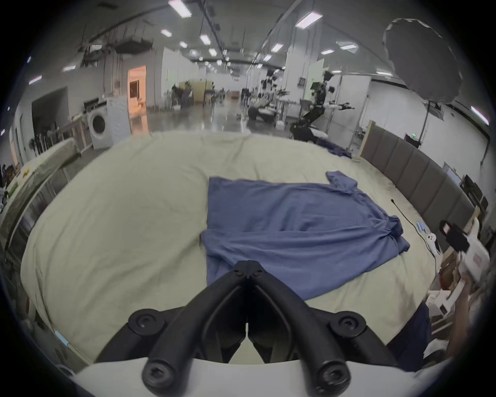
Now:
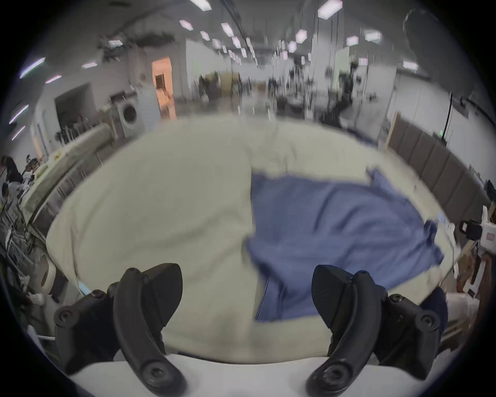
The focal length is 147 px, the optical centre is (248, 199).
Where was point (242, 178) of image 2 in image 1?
[192, 220]
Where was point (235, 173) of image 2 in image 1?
[185, 213]
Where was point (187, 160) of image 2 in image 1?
[135, 193]
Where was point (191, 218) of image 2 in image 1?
[135, 277]
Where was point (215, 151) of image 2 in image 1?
[167, 179]
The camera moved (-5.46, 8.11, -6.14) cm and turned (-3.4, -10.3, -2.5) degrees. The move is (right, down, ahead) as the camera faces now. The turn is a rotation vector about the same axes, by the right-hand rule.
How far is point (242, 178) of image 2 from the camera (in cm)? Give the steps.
Match in image 1: (192, 220)
Lens distortion: small
With the camera's turn undone = (192, 220) rotated by (3.4, 10.3, 2.5) degrees = (220, 209)
Parallax in y = 209 - 178 = 31 px
Pixels from centre = 209 - 199 = 10 px
Depth = (focal length * move down - pixels from centre * move ahead) / parallax = (147 * 8.11 - 10 * (-6.14)) / 31 = (1192.17 - (-61.4)) / 31 = 1253.57 / 31 = 40.4 cm
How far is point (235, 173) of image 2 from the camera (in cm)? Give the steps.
Match in image 1: (185, 213)
Lens distortion: small
With the camera's turn undone = (185, 213) rotated by (3.4, 10.3, 2.5) degrees = (214, 202)
Parallax in y = 202 - 173 = 29 px
Pixels from centre = 202 - 199 = 3 px
Depth = (focal length * move down - pixels from centre * move ahead) / parallax = (147 * 8.11 - 3 * (-6.14)) / 29 = (1192.17 - (-18.42)) / 29 = 1210.59 / 29 = 41.7 cm
